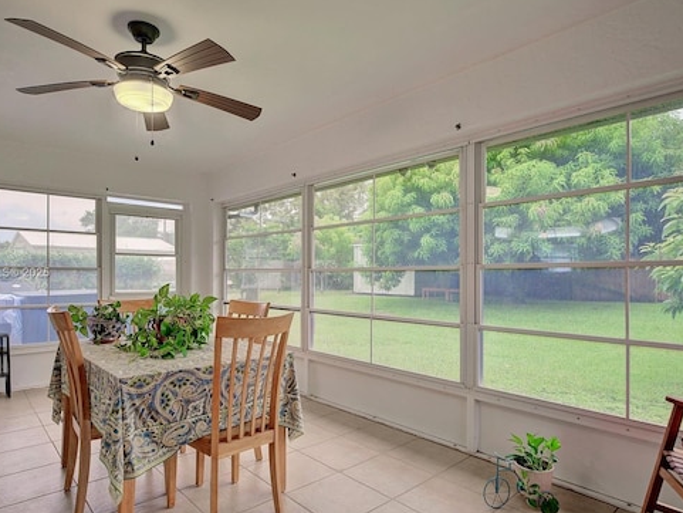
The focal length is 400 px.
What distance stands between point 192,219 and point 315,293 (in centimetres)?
250

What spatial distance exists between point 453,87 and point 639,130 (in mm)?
1181

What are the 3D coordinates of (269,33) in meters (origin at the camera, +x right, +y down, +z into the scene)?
(-0.44, -1.33, 2.44)

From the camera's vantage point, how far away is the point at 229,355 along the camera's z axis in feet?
6.72

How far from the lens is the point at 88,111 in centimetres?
344

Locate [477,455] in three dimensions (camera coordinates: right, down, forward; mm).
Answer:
(950, 1400, 2794)

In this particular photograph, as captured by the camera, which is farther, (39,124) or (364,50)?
(39,124)

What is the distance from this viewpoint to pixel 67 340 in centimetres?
196

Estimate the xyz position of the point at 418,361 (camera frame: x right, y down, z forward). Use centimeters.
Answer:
(62, 86, 325)

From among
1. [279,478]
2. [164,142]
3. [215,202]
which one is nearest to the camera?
[279,478]

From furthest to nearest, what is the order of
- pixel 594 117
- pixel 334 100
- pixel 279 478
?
pixel 334 100, pixel 594 117, pixel 279 478

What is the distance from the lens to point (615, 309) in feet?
7.81

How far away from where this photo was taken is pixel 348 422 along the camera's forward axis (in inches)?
135

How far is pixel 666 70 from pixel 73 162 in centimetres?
536

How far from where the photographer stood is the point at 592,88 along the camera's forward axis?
2390 millimetres

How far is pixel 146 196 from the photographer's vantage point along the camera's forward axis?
204 inches

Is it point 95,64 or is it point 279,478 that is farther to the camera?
point 95,64

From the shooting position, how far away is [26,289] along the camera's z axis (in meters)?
4.28

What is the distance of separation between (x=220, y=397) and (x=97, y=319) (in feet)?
3.80

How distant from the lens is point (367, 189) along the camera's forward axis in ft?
12.4

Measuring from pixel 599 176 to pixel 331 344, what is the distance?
2590 mm

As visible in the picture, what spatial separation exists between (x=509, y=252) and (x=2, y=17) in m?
3.37

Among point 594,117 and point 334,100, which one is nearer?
point 594,117
